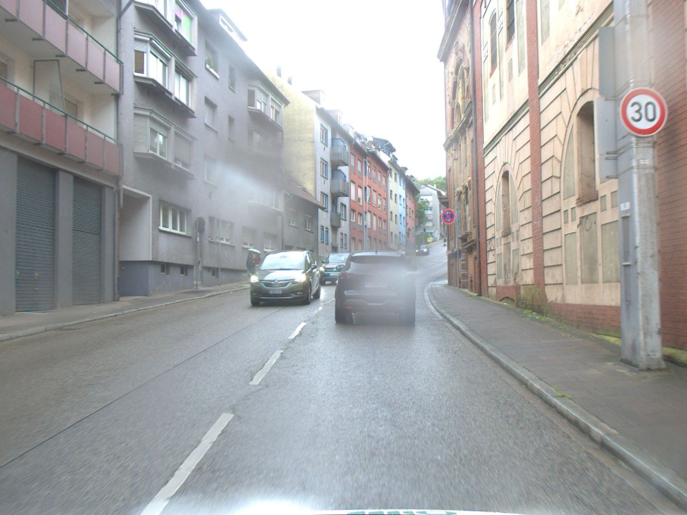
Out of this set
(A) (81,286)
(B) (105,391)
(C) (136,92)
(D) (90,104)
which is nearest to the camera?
(B) (105,391)

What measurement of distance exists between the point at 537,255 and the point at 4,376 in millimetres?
11334

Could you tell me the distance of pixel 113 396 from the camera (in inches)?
305

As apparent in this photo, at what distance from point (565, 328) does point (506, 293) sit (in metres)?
7.13

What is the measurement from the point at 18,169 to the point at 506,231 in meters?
13.2

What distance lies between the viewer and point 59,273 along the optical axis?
20518 millimetres

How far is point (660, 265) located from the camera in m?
9.24

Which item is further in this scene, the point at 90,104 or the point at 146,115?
the point at 146,115

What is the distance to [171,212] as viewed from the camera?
99.4 feet

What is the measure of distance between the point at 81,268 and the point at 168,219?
8944mm

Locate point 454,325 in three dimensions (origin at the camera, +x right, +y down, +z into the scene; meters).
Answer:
(2.41, 1.41, 14.88)

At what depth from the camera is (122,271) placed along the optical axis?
27.7 metres

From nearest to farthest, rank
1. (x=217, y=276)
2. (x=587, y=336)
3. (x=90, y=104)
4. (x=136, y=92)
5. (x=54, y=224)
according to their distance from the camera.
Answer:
(x=587, y=336) → (x=54, y=224) → (x=90, y=104) → (x=136, y=92) → (x=217, y=276)

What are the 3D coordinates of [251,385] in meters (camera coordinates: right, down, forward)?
(-1.07, 1.42, 8.13)

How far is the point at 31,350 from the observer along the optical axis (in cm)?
1255

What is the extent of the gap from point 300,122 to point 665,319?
50.1 meters

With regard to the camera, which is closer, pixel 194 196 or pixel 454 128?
pixel 454 128

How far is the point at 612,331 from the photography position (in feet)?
37.0

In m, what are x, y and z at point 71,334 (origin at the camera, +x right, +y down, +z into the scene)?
(-5.71, 1.55, 14.76)

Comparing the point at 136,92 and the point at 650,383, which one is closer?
the point at 650,383

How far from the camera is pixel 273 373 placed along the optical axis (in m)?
9.06

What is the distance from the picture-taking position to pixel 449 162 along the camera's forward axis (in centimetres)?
3075

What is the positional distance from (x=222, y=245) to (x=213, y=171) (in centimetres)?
366
